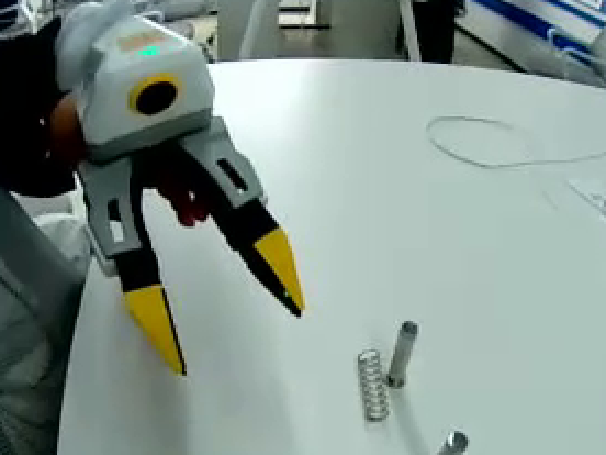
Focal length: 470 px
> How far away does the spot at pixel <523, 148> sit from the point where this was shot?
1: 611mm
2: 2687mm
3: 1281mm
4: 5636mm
1
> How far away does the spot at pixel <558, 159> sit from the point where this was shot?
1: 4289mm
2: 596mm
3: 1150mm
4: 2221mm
2
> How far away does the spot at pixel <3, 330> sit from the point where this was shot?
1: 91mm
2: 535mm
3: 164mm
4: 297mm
4
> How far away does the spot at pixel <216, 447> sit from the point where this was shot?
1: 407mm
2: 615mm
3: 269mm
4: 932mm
3
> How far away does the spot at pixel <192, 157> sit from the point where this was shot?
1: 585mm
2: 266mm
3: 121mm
2
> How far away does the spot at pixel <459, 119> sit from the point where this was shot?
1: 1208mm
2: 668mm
2
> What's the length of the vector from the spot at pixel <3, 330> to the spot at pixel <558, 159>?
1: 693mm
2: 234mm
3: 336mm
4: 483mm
1
